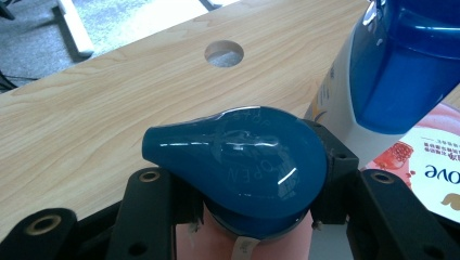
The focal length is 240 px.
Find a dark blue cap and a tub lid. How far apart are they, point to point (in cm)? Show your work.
Dark blue cap: pixel (244, 163), depth ≈ 7.1 cm
Tub lid: pixel (429, 163), depth ≈ 14.8 cm
Offset in the image plane ≈ 12.2 cm
Depth offset = 14.8 − 7.1 = 7.7 cm
Straight-line distance = √(offset in the image plane² + depth offset²) = √(12.2² + 7.7²) = 14.4 cm
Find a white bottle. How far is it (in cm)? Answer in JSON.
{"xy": [392, 70], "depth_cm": 7.5}
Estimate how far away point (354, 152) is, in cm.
8.8
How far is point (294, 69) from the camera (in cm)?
28.6
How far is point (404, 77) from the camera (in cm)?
7.5
